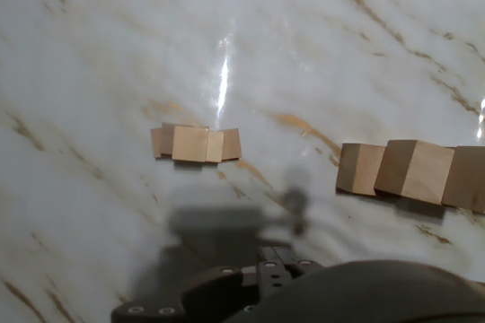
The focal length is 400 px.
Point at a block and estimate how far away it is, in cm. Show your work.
Pixel: (416, 161)
Endpoints: (382, 161), (447, 178)
Apparent span = sqrt((447 - 382)^2 + (178 - 161)^2) = 67 px
Physical span: about 5.7 cm
Distance from the camera = focal length * physical span / apparent span = 400 * 5.7 / 67 = 34.0 cm
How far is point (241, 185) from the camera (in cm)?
44.2
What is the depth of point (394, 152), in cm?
36.9
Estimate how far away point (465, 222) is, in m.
0.444
